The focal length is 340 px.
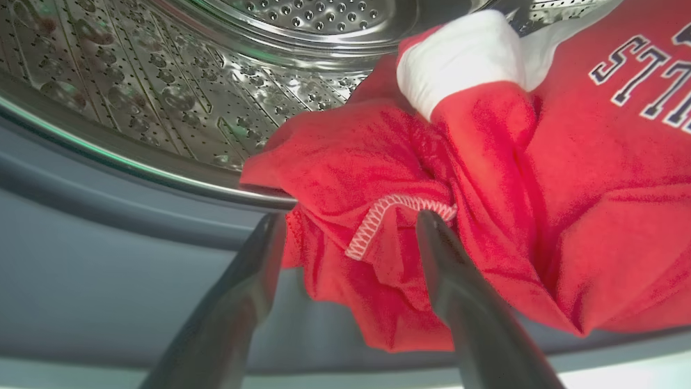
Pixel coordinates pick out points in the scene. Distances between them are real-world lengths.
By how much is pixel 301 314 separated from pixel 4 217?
0.375ft

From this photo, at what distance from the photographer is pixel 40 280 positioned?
11.3 centimetres

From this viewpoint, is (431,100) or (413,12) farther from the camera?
(413,12)

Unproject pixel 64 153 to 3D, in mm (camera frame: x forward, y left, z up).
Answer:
(141, 120, 17)

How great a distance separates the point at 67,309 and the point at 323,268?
0.09 m

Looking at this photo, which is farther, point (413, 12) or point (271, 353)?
point (413, 12)

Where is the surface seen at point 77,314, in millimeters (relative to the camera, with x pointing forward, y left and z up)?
(116, 91, -40)

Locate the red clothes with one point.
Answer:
(601, 214)

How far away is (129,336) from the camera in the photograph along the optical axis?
0.400ft

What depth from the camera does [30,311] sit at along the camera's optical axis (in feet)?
0.35

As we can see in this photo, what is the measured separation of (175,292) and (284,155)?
0.233ft

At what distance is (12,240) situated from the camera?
11.2cm

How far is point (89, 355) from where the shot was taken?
4.41 inches

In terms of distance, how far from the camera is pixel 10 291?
0.10m

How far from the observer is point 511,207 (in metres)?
0.13

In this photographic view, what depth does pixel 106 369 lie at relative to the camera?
0.11 m

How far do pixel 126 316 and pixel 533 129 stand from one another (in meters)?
0.17

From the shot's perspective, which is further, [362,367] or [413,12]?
[413,12]
